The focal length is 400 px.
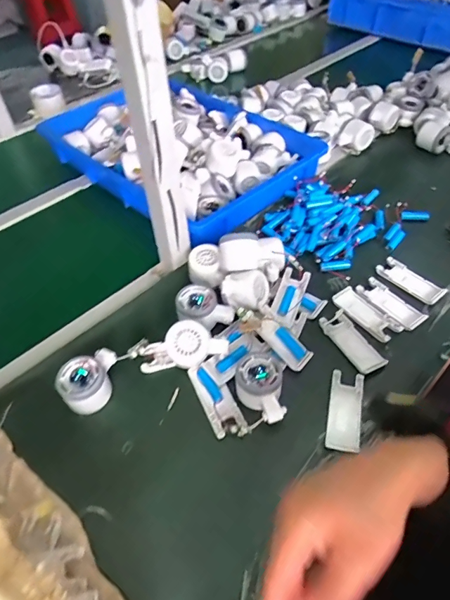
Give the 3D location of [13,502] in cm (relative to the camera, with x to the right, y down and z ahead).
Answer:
(-23.6, 22.7, 44.9)

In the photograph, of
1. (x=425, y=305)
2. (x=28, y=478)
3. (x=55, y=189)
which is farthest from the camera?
(x=55, y=189)

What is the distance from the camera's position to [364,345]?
57.4 cm

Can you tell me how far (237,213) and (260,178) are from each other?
0.13 m

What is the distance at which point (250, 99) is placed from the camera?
103.1 cm

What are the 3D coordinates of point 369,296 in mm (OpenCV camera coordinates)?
(228, -6, 633)

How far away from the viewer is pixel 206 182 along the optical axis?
2.398 feet

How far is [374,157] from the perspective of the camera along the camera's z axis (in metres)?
0.92

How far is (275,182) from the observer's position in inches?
31.16

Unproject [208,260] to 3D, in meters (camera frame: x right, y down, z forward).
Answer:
(-0.026, -0.063, 0.639)

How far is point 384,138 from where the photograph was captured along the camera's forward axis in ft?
3.19

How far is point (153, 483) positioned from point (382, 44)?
5.199ft

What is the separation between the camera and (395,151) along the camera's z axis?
94.2 cm

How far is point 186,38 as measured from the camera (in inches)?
60.34

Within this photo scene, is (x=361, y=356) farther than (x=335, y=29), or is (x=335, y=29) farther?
(x=335, y=29)

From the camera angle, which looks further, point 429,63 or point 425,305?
point 429,63

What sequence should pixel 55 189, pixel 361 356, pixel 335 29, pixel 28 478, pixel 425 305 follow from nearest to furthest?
1. pixel 28 478
2. pixel 361 356
3. pixel 425 305
4. pixel 55 189
5. pixel 335 29

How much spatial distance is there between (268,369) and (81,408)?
243 millimetres

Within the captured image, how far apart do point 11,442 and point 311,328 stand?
16.83 inches

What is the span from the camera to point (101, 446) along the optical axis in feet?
1.65

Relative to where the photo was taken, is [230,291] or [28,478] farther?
[230,291]

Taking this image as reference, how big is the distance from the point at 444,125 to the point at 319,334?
62.7 centimetres

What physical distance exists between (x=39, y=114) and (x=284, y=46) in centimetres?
117.1
